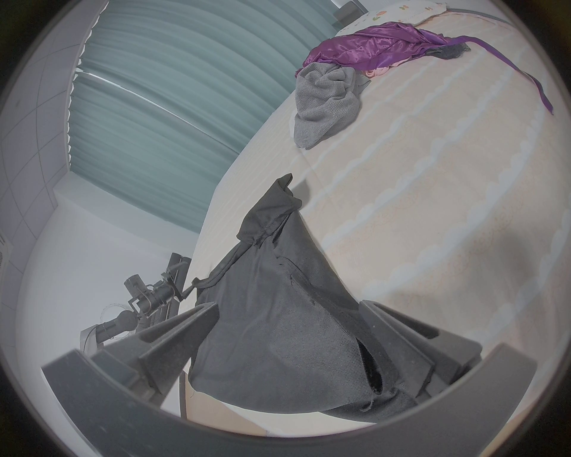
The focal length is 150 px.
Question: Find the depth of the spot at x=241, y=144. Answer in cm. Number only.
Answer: 143.5

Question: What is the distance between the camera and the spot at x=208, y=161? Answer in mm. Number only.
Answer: 1523

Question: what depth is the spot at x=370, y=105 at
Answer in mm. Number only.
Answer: 214

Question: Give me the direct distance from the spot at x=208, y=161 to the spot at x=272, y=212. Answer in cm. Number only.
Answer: 167.7

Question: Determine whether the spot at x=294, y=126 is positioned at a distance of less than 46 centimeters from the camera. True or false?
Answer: True.

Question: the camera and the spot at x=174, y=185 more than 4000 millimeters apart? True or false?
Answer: False.

